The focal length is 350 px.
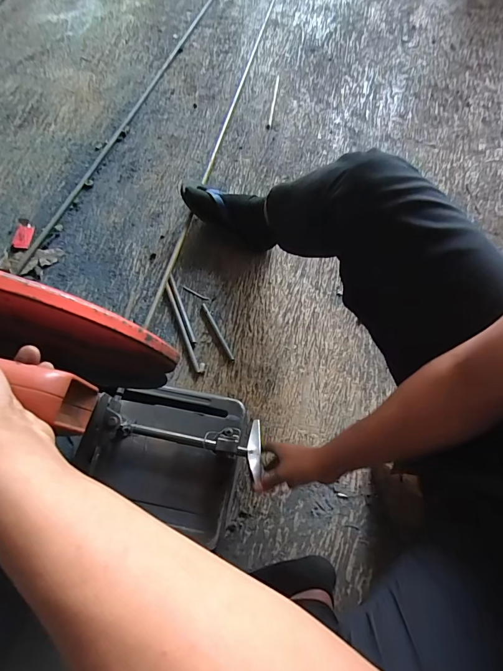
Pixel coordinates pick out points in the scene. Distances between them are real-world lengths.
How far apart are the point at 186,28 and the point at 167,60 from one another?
8.46 inches

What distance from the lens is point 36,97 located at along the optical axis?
1075mm

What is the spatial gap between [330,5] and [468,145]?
76.9 centimetres

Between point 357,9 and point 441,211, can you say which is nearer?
point 441,211

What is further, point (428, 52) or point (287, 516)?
point (428, 52)

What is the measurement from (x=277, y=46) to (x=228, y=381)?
3.807 feet

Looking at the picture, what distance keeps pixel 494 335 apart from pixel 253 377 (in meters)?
0.48

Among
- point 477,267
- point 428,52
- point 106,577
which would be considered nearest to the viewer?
point 106,577

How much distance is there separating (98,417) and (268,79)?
1.13 metres

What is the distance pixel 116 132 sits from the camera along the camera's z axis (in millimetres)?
1013

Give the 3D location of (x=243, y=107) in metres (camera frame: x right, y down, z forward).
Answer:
(-0.023, -0.683, 1.058)

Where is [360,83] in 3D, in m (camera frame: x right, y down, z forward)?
(0.347, -0.806, 1.125)

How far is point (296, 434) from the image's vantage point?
70.8 centimetres

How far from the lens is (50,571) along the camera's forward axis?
140 millimetres

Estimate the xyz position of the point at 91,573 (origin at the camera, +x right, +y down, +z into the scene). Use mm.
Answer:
(-63, 95, 140)

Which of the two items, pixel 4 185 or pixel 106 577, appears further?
pixel 4 185

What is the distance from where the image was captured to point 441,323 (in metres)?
0.44

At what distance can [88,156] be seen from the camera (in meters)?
0.98

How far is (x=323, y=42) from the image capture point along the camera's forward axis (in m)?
1.21

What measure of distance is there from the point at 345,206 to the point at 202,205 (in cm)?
47.6

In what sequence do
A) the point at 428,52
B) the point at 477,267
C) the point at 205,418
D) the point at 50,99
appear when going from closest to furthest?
the point at 477,267 < the point at 205,418 < the point at 50,99 < the point at 428,52

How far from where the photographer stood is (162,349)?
14.56 inches

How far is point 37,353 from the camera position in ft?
0.81
